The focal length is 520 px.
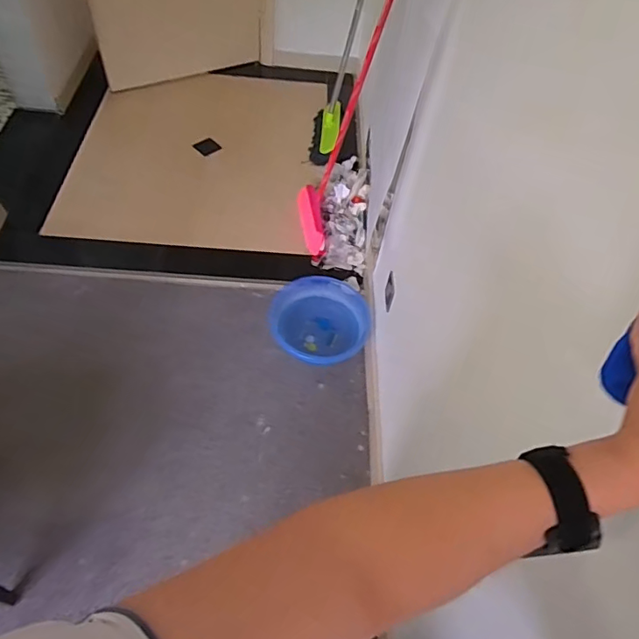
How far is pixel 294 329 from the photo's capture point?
1.730 metres

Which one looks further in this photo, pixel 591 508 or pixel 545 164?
pixel 545 164

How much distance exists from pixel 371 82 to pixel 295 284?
938 mm

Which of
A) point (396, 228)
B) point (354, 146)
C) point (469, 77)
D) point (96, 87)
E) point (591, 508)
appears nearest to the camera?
point (591, 508)

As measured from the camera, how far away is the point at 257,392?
157.0 centimetres

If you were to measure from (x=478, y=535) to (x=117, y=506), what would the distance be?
1.263 meters

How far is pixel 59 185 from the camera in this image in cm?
212.1

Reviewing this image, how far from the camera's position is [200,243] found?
7.180ft

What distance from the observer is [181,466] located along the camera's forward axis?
1.425 meters

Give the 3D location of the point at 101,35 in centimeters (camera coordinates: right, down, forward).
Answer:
(-99.9, -130.0, 237.3)

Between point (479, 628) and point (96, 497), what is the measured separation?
3.435 feet

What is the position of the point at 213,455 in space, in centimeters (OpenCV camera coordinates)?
(-29.7, 38.1, 145.0)

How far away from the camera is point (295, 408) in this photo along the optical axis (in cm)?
156.5

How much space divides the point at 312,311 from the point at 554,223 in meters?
1.056

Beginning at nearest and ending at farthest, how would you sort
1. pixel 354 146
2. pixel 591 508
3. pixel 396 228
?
pixel 591 508, pixel 396 228, pixel 354 146

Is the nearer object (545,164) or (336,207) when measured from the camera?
(545,164)

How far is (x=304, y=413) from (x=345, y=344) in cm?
26.4

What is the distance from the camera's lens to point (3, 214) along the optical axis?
1962 mm

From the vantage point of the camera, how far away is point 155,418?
4.952 ft

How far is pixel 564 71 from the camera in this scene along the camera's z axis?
2.547 feet

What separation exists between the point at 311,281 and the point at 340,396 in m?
0.394

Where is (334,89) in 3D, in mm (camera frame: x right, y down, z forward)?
(68, -1019, 2300)

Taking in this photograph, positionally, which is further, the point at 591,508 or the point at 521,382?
the point at 521,382
